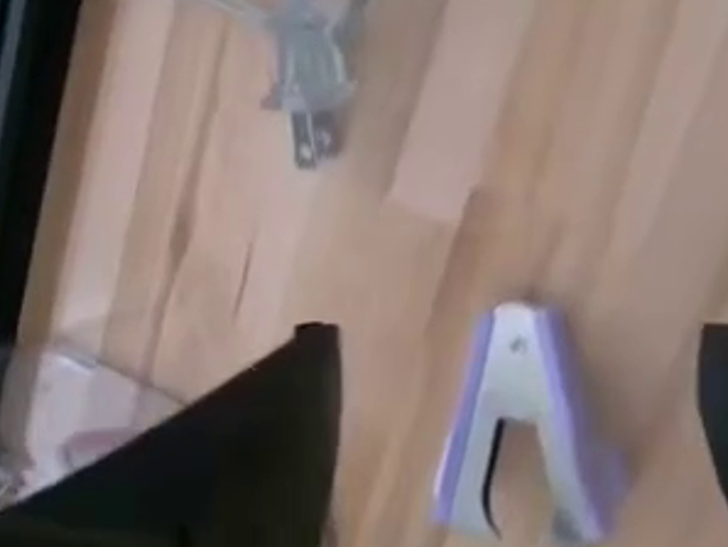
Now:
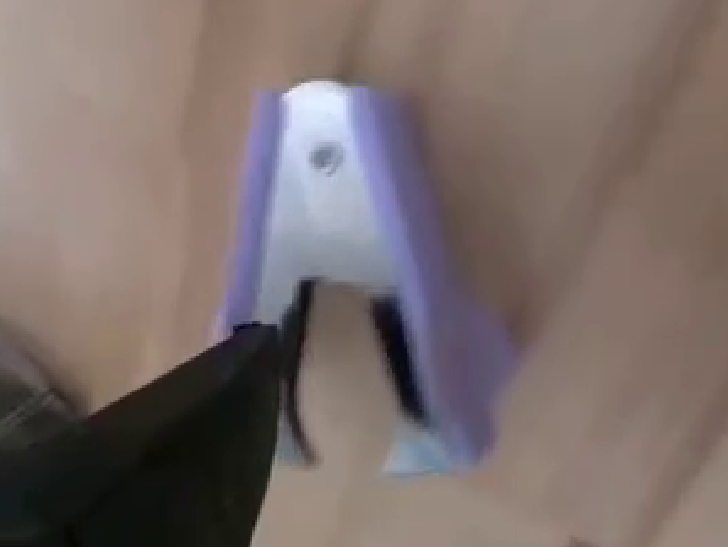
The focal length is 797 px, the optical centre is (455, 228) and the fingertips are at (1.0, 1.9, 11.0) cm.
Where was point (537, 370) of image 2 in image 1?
[641, 494]
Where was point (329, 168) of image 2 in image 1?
[520, 351]
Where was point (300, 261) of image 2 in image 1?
[497, 407]
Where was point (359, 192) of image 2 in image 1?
[535, 364]
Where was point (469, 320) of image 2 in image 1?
[598, 451]
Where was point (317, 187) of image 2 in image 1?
[511, 362]
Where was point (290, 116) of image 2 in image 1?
[498, 321]
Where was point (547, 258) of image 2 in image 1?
[647, 417]
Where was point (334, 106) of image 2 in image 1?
[524, 315]
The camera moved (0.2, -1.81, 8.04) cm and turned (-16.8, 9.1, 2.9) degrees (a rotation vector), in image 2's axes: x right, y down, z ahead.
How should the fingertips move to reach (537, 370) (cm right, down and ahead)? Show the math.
Match in image 1: (641, 494)
Lens distortion: small
Without the rotation = (641, 494) rotated by (16.8, -9.1, -2.9) degrees = (511, 242)
Parallax in y = 242 - 370 = -128 px
Pixels from centre = 242 - 228 = 14 px
Depth = (focal length * move down - pixels from centre * move ahead) / parallax = (797 * (-1.81) - 14 * 8.04) / (-128) = (-1442.57 - 112.56) / (-128) = -1555.13 / (-128) = 12.1 cm
Right of the camera = (x - centre x) * depth / focal length = (537 - 455) * 12.1 / 797 = 1.2 cm
Down from the camera = (y - centre y) * depth / focal length = (370 - 228) * 12.1 / 797 = 2.2 cm
From the fingertips = (right, down, depth) - fingertips = (1.2, 2.2, 12.1) - (1.0, 1.9, 11.0) = (0.2, 0.3, 1.1) cm
Between the fingers? maybe
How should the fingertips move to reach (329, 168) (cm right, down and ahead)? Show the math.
Match in image 1: (520, 351)
Lens distortion: small
Without the rotation = (520, 351) rotated by (16.8, -9.1, -2.9) degrees = (392, 115)
Parallax in x = 392 - 329 = 63 px
Pixels from centre = 392 - 455 = -63 px
Depth = (focal length * move right - pixels from centre * move ahead) / parallax = (797 * 0.2 - (-63) * 8.04) / 63 = (159.4 - (-506.52)) / 63 = 665.92 / 63 = 10.6 cm
Right of the camera = (x - centre x) * depth / focal length = (329 - 455) * 10.6 / 797 = -1.7 cm
Down from the camera = (y - centre y) * depth / focal length = (168 - 228) * 10.6 / 797 = -0.8 cm
From the fingertips = (right, down, depth) - fingertips = (-1.7, -0.8, 10.6) - (1.0, 1.9, 11.0) = (-2.7, -2.7, -0.4) cm
Between the fingers? no
